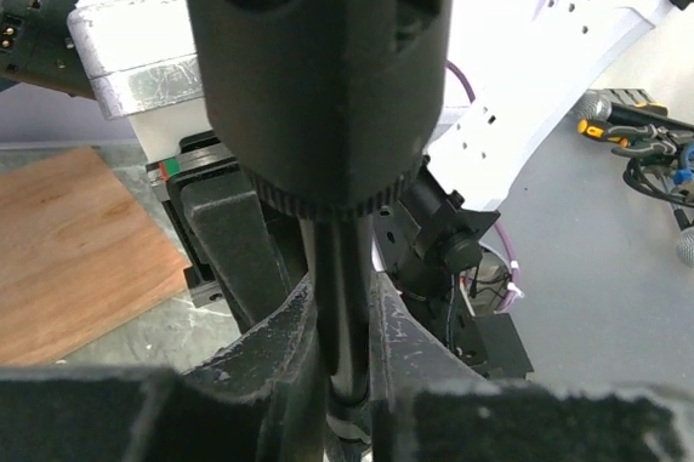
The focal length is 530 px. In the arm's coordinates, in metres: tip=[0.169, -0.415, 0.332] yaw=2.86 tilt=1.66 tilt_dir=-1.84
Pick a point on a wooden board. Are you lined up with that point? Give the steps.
Wooden board: at (56, 258)
Where the gripper would land, going straight down: below the picture
Error right in the picture: about -0.249 m
Error up in the picture: about 0.210 m
Picture right, in the arm's axes = (cos(yaw), sin(yaw)) = (cos(2.86), sin(2.86)) = (-0.961, 0.278)
Picture up, in the arm's axes = (-sin(yaw), cos(yaw)) = (-0.278, -0.961)
Move = error right * picture right + error up * picture up = -0.249 * (-0.961, 0.278) + 0.210 * (-0.278, -0.961) = (0.181, -0.271) m
New position = tip + move = (0.169, -0.415) + (0.181, -0.271) = (0.350, -0.686) m
Length of the move = sqrt(0.181^2 + (-0.271)^2) = 0.326 m
Lined up (within 0.02 m)? 0.326 >= 0.02, so no
